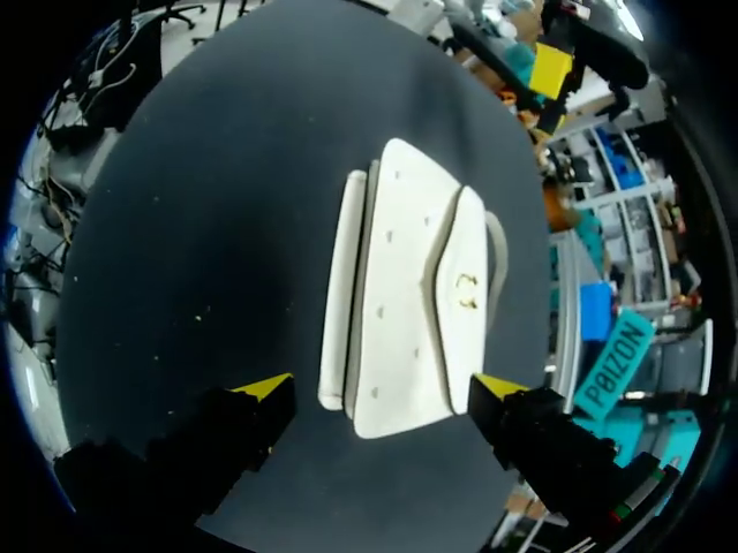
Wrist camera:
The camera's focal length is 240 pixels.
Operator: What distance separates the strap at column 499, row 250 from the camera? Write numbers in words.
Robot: three hundred fifteen millimetres
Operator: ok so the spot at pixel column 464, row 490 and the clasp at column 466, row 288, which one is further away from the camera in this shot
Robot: the spot at pixel column 464, row 490
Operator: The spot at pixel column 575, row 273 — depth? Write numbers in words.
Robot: six hundred forty-six millimetres
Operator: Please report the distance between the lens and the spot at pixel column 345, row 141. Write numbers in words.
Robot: two hundred one millimetres
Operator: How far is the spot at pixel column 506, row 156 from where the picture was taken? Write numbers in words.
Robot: three hundred eighty-eight millimetres
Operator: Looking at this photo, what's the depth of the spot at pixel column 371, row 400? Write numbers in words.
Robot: one hundred twenty-eight millimetres
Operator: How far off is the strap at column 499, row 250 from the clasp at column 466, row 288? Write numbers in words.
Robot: one hundred seventy-five millimetres
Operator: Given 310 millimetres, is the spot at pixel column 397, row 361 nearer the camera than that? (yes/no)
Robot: yes
